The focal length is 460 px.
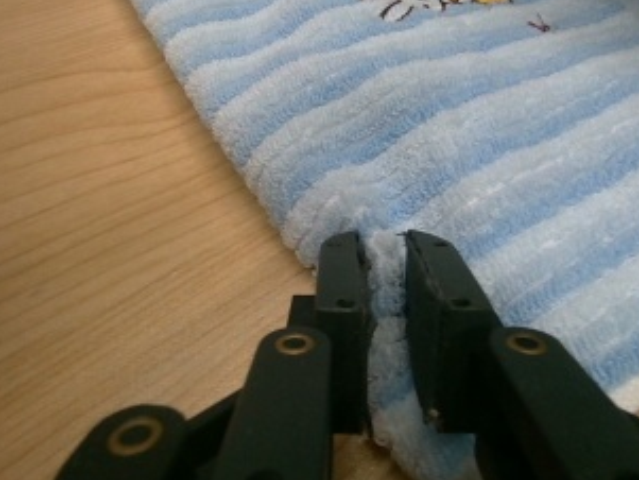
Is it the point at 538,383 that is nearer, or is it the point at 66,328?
the point at 538,383

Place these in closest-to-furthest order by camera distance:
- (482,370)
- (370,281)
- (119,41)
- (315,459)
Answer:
(315,459)
(482,370)
(370,281)
(119,41)

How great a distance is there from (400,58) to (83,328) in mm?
105

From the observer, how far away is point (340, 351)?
73 millimetres

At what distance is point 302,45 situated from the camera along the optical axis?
5.06 inches

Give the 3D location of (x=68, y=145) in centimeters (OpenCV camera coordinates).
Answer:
(-7.2, -2.7, 13.4)

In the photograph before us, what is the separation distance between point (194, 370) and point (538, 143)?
99 mm

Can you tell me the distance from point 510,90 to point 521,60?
0.02 meters

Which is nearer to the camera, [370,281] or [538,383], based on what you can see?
[538,383]

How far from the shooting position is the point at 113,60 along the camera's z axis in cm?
15.3

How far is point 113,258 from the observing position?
0.12 meters

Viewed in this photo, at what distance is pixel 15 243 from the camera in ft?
0.38

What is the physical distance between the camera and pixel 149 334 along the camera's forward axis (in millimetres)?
106

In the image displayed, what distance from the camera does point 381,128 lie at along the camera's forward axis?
0.361ft

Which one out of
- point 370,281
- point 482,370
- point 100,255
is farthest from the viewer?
point 100,255

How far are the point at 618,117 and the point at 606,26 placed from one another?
2.14 inches

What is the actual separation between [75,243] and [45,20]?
0.312 feet

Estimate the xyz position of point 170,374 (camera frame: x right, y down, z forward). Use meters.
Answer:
(-0.033, 0.030, 0.102)

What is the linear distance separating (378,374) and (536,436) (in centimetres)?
3.6

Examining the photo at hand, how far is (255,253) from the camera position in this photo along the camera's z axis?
0.12 m

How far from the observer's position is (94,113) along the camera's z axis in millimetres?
140

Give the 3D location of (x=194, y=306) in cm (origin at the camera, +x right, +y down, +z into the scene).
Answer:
(-3.0, 1.6, 11.0)

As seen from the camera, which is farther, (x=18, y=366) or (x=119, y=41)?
(x=119, y=41)
